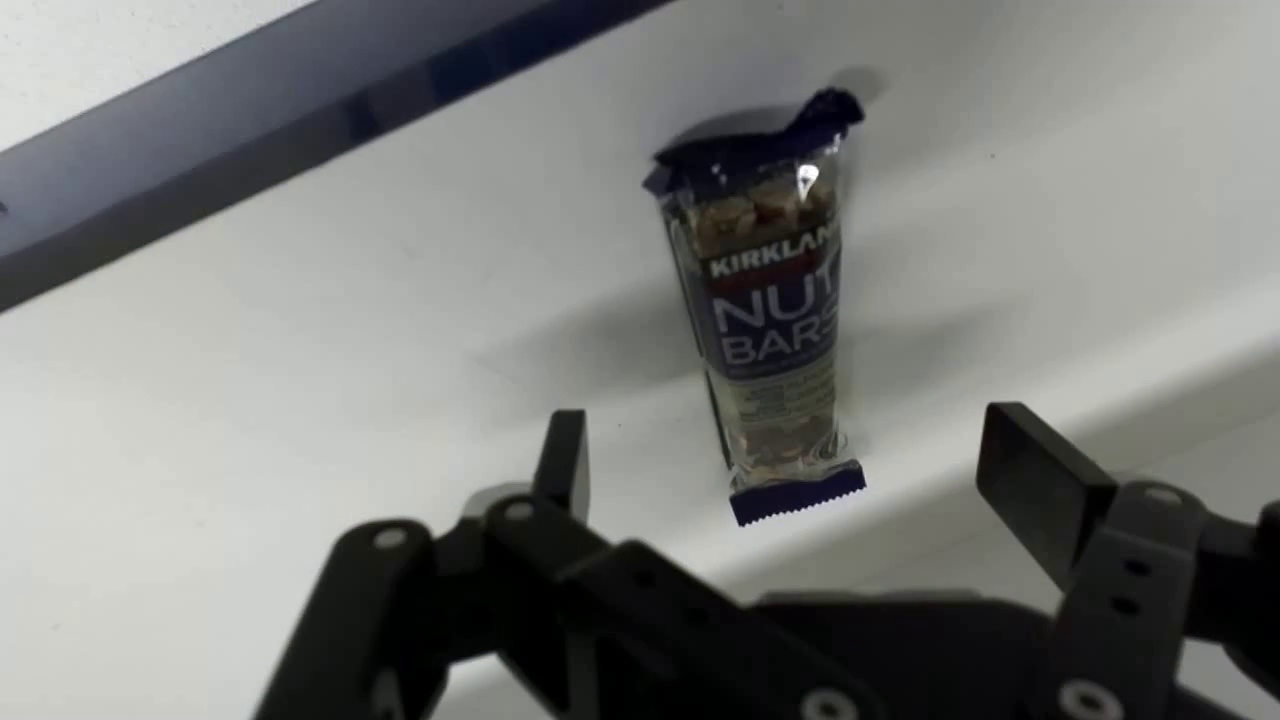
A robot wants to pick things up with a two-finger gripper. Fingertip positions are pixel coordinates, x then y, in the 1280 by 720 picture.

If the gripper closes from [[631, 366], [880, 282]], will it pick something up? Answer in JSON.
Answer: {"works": true}

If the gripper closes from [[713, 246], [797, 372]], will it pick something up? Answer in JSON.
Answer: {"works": false, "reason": "too_narrow"}

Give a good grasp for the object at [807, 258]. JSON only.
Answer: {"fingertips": [[675, 406], [855, 336]]}

